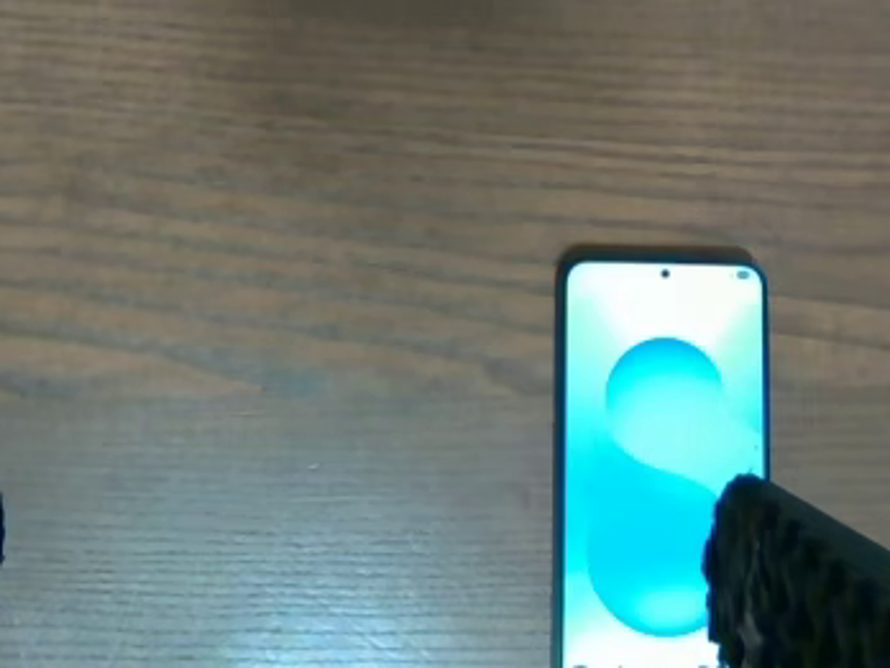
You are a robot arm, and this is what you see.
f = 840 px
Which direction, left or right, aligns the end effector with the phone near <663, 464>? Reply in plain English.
My answer: right.

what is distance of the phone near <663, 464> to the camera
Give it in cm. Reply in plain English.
Its depth is about 28.7 centimeters.

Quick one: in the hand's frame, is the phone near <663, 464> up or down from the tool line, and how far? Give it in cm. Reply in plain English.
The gripper should go 12.5 centimeters down.

